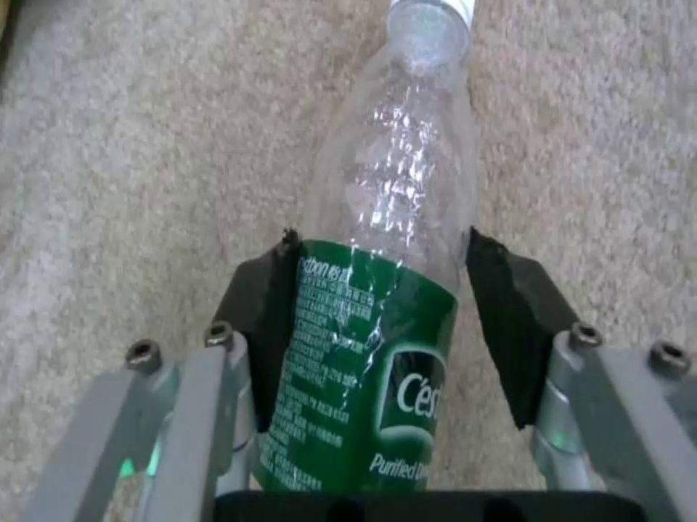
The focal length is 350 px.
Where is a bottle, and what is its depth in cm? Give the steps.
Pixel: (390, 207)
Opposite edges: (302, 232), (462, 262)
Span in pixels = sqrt((462 - 302)^2 + (262 - 232)^2) = 163 px
Physical span ≈ 5.5 cm
Depth = focal length * physical span / span in pixels = 350 * 5.5 / 163 = 11.8 cm
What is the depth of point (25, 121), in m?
0.178
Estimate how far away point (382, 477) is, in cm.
9.7
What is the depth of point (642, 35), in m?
0.172
